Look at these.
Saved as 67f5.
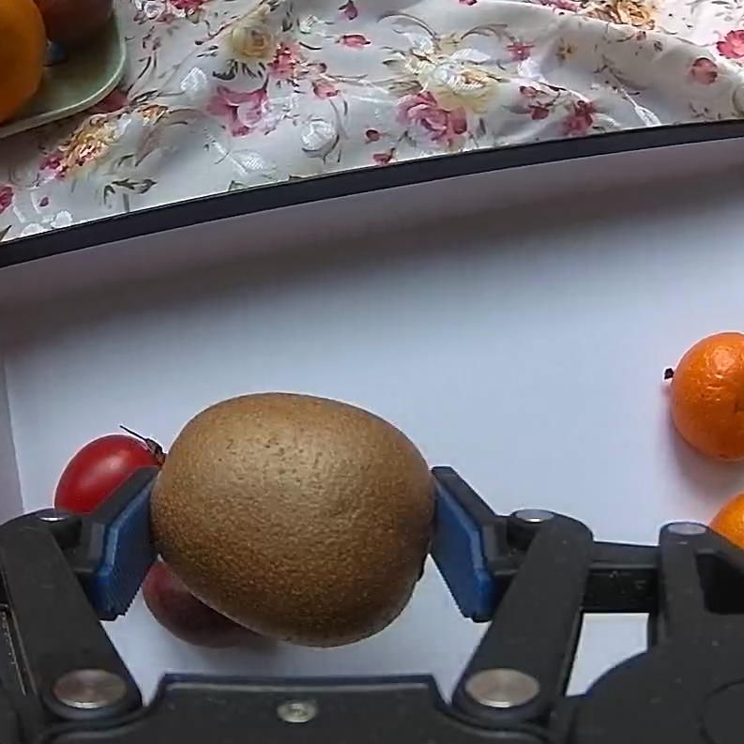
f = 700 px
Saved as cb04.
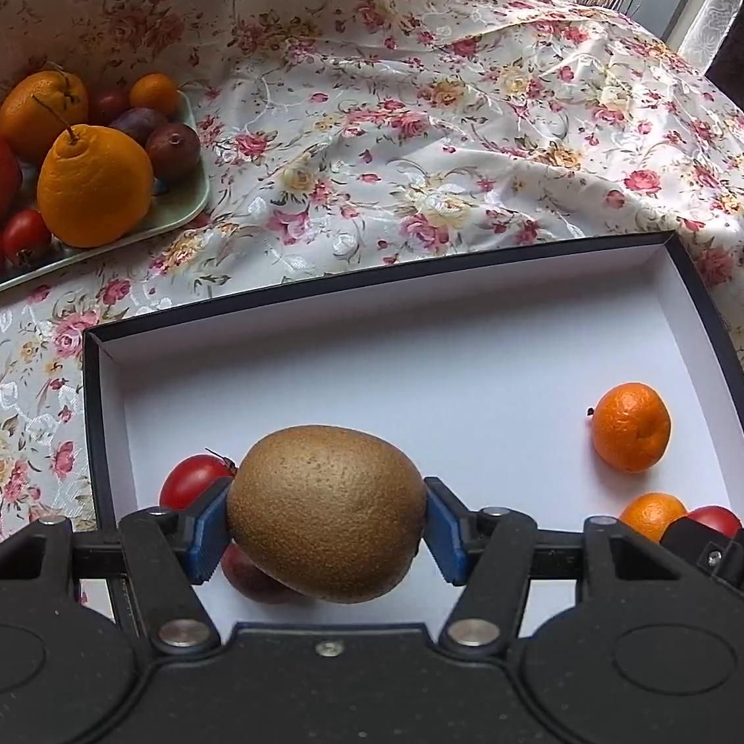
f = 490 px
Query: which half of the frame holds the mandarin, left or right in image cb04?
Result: right
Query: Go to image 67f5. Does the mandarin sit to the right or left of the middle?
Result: right
